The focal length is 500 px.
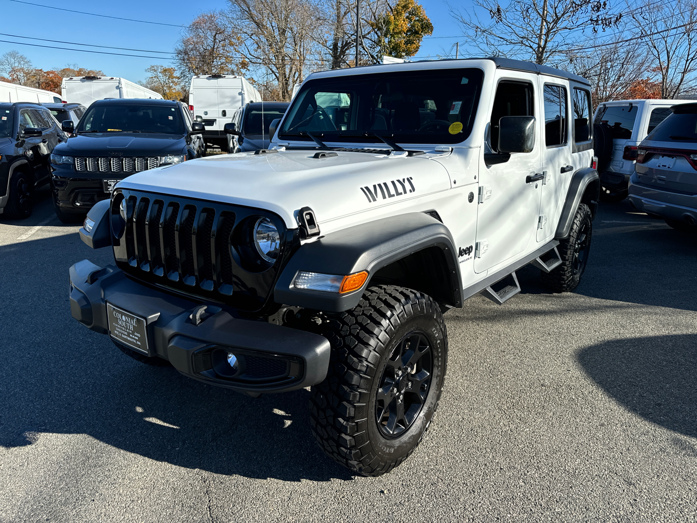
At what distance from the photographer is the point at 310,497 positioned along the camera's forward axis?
2.28 m

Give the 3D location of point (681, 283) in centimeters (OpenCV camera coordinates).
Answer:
(358, 23, 536)

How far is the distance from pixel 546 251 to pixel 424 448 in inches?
92.0

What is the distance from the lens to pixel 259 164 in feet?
8.74

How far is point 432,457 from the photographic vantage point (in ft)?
8.36

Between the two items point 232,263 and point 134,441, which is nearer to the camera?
point 232,263

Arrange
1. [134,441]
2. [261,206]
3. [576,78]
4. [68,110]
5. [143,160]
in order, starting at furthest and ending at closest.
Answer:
[68,110], [143,160], [576,78], [134,441], [261,206]

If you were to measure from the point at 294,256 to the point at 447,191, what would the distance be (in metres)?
1.14

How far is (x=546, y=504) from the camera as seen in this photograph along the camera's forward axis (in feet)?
7.29

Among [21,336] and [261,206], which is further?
[21,336]

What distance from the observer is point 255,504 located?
88.0 inches

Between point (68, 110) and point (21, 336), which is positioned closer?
point (21, 336)

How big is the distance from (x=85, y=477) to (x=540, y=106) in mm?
3761

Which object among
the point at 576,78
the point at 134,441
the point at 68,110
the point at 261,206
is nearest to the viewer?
the point at 261,206

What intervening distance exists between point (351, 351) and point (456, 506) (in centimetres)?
86

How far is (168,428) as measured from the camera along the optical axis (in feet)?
9.09

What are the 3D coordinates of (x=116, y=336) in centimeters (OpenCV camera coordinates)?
(-110, 35, 237)

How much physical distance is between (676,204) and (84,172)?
7714mm

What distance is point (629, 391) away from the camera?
3160 millimetres

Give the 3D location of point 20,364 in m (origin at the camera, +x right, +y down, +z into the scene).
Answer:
(-2.24, 0.70, 3.40)

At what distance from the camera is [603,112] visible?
967 centimetres

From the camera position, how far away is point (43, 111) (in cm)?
936

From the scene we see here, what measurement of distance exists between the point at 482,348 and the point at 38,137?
8.20 meters
